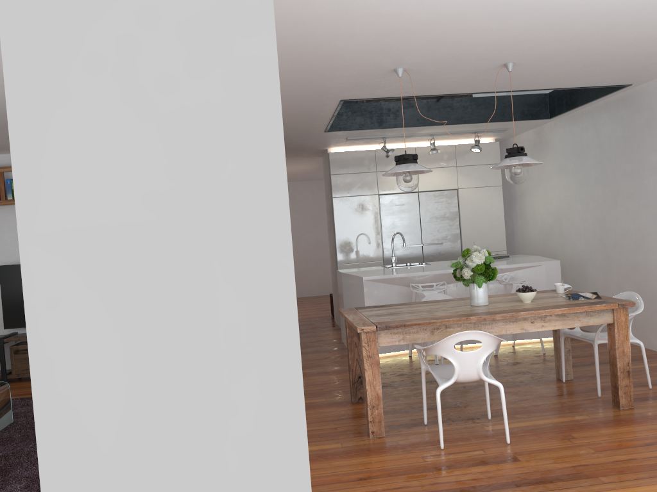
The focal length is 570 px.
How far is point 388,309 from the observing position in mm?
4367

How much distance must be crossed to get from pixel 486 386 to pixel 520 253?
468cm

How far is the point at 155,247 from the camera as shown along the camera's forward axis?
169cm

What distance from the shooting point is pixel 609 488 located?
279 centimetres

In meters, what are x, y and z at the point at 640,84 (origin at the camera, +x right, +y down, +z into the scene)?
(2.89, -1.50, 5.27)

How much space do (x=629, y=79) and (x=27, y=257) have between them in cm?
514

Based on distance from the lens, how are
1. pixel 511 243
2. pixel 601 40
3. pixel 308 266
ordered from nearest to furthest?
pixel 601 40 < pixel 511 243 < pixel 308 266

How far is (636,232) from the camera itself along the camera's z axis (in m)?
5.52

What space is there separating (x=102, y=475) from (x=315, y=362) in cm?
438

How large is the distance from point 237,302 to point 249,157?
44cm

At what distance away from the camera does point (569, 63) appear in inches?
172

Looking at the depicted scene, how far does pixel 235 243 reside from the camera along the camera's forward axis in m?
1.72

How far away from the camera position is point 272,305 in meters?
1.73

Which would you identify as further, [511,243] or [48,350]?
[511,243]

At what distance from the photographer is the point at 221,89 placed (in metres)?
1.70

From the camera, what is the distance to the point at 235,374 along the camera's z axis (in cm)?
172

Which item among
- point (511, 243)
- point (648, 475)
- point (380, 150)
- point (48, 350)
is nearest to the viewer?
point (48, 350)

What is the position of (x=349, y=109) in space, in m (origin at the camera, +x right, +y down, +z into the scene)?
(0.25, -1.56, 6.50)

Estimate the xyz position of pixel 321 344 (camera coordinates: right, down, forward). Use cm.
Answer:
(-8, 120, 694)

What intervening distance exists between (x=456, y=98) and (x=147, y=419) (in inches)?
228

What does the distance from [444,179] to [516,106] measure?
1.51 m

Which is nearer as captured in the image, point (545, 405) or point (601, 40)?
point (601, 40)

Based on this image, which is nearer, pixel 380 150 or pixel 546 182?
pixel 546 182
